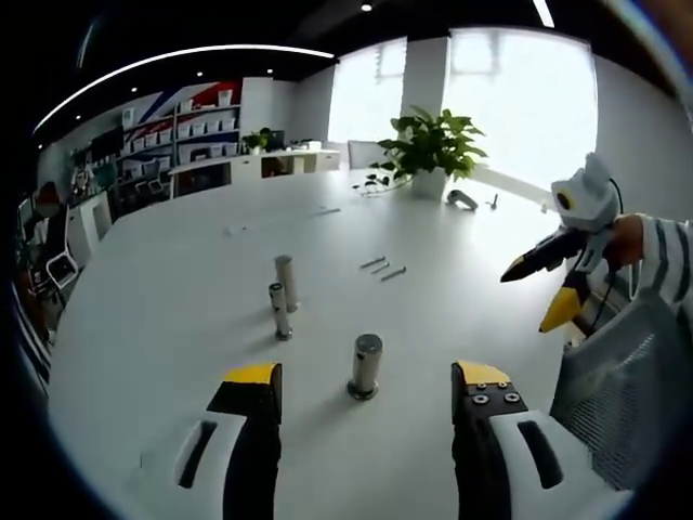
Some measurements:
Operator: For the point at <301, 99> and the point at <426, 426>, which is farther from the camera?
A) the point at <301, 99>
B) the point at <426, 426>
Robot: A
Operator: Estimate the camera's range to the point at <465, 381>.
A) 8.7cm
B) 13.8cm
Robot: A
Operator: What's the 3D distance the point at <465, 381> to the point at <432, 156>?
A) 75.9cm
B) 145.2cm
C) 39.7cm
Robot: A
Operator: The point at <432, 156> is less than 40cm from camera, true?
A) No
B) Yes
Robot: A
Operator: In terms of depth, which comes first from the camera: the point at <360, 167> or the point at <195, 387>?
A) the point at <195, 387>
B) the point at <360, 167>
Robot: A
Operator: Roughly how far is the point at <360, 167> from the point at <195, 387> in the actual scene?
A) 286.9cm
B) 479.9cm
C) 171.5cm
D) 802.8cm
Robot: C
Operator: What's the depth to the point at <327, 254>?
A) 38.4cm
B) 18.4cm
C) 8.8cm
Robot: A
